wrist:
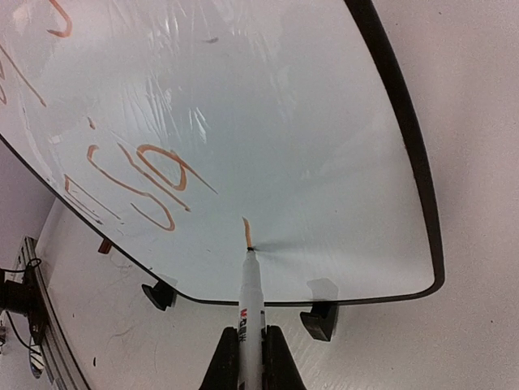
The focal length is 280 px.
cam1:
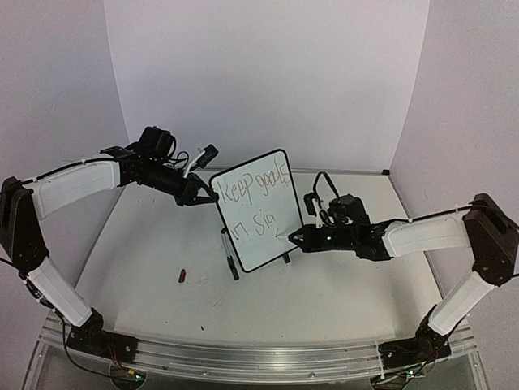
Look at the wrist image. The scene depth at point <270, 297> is 18.8 cm.
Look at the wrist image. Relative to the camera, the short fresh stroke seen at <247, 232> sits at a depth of 13.2 cm.
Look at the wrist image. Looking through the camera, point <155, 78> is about 8.1 cm away.
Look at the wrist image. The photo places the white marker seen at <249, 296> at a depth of 10.5 cm.
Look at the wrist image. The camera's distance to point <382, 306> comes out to 16.5 cm.
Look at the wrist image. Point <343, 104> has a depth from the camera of 7.1 cm.
